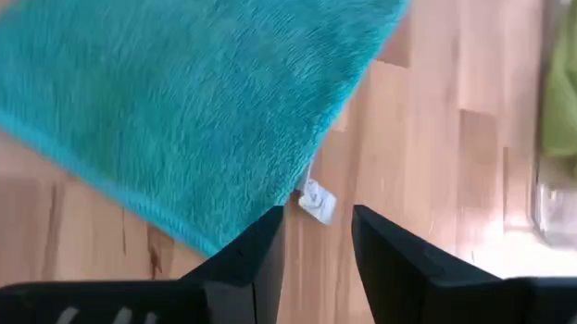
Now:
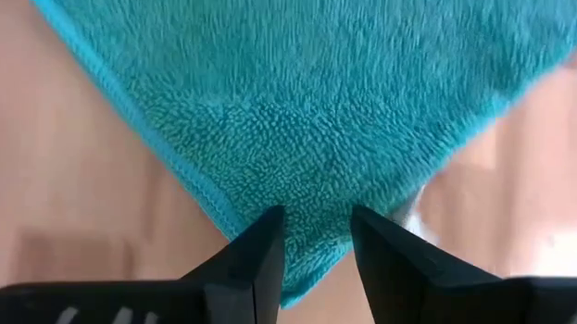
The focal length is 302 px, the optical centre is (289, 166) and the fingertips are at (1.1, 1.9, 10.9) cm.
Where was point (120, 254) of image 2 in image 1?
[47, 192]
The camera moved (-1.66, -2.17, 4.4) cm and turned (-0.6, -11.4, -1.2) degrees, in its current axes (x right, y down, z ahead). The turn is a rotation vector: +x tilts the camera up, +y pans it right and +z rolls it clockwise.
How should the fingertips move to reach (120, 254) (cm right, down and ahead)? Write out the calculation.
Match in image 1: (47, 192)
Lens distortion: small
With the camera's turn undone = (47, 192) rotated by (0.6, 11.4, 1.2) degrees = (133, 182)
Shift in y = 182 - 254 = -72 px
Pixels from centre = 182 - 166 = 16 px
Depth = (focal length × move down - pixels from centre × move ahead) / shift = (302 × (-2.17) - 16 × 4.4) / (-72) = (-655.34 - 70.4) / (-72) = -725.74 / (-72) = 10.1 cm
Right of the camera = (x - centre x) × depth / focal length = (120 - 289) × 10.1 / 302 = -5.7 cm
Down from the camera = (y - centre y) × depth / focal length = (254 - 166) × 10.1 / 302 = 2.9 cm
Offset = (right, down, depth) - fingertips = (-5.7, 2.9, 10.1) - (1.1, 1.9, 10.9) = (-6.8, 1.0, -0.8) cm
Between the fingers? no
